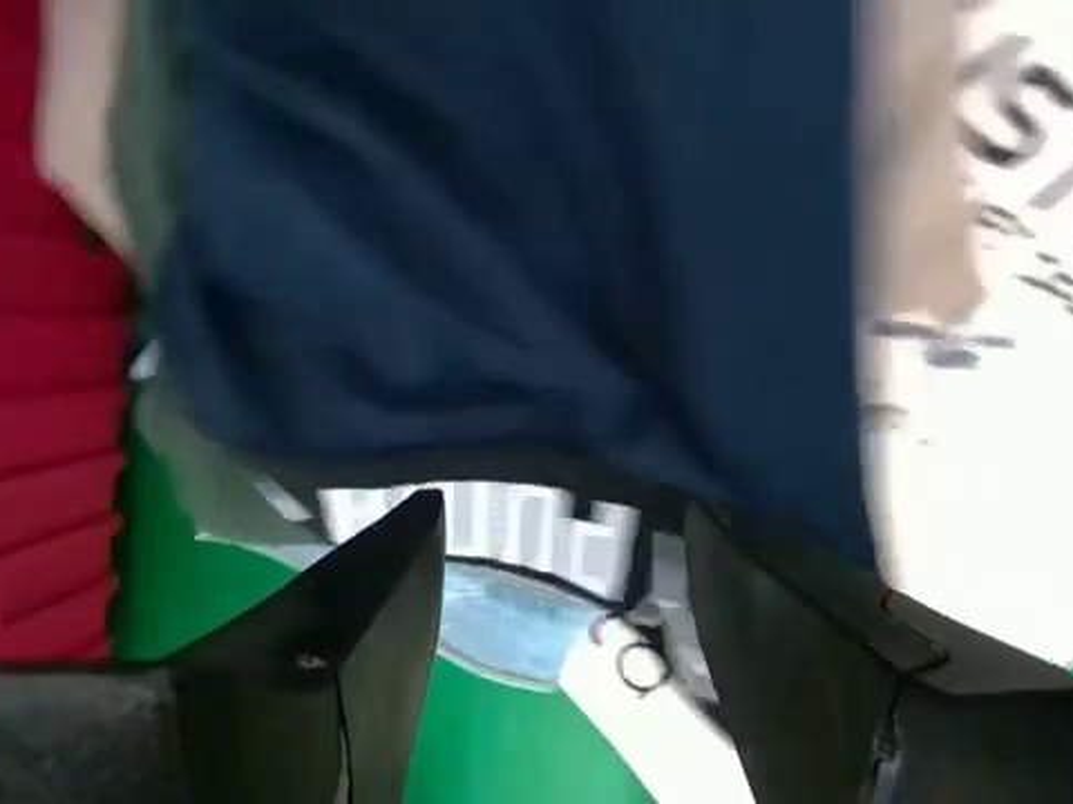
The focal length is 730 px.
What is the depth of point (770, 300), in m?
0.166
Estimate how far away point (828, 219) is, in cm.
16.6
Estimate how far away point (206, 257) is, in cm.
18.7
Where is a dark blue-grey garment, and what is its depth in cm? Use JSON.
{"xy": [508, 255], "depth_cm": 17.7}
